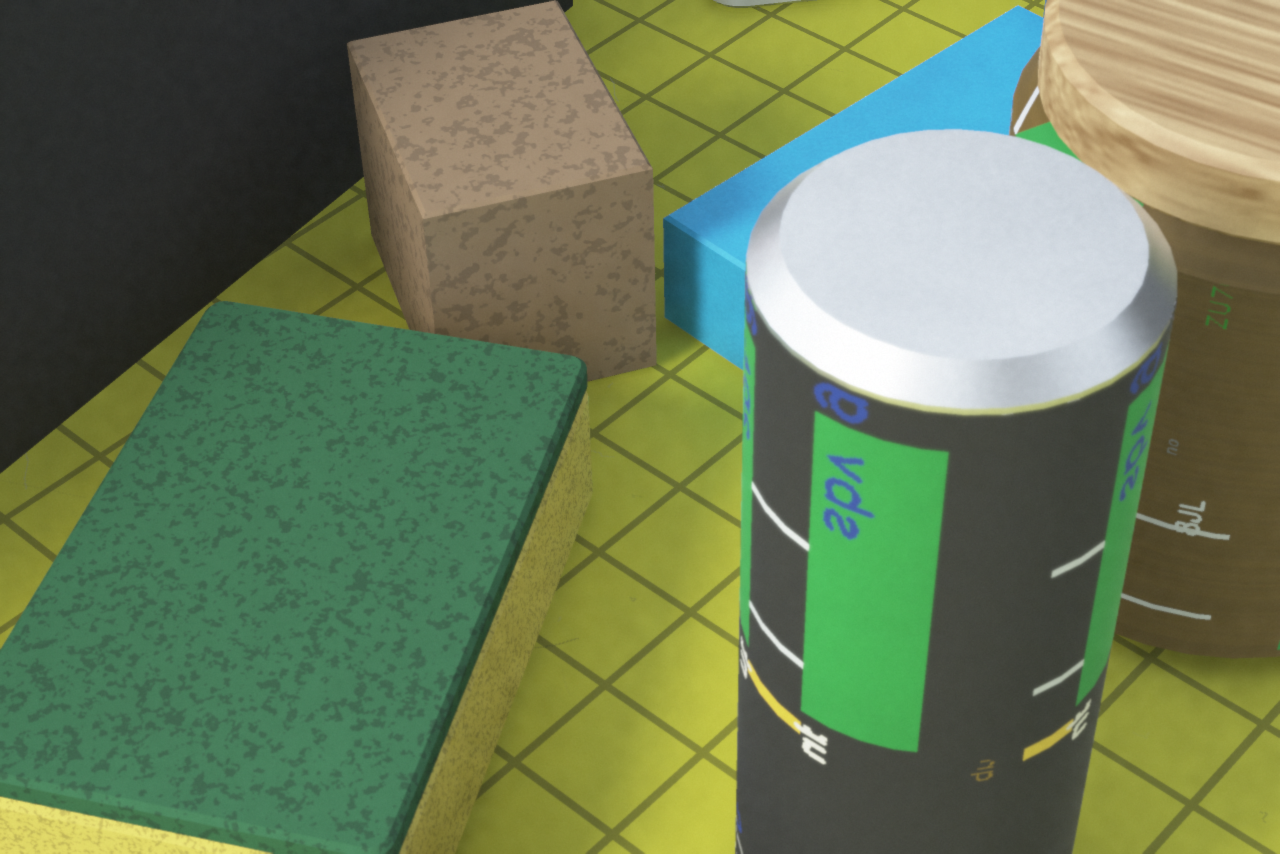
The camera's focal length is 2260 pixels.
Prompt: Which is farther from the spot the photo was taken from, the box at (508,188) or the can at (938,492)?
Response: the box

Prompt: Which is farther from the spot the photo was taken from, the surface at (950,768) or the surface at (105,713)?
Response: the surface at (105,713)

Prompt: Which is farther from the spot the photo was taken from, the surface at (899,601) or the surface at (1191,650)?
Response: the surface at (1191,650)

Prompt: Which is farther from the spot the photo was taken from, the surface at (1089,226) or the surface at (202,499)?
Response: the surface at (202,499)

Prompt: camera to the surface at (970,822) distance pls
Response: 31.6 cm or so.

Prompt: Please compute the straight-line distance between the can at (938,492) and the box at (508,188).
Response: Roughly 17.1 cm in a straight line.

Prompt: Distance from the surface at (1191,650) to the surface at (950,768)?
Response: Somewhere around 10.4 cm.

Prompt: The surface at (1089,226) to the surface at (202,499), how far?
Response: I'd say 17.4 cm.

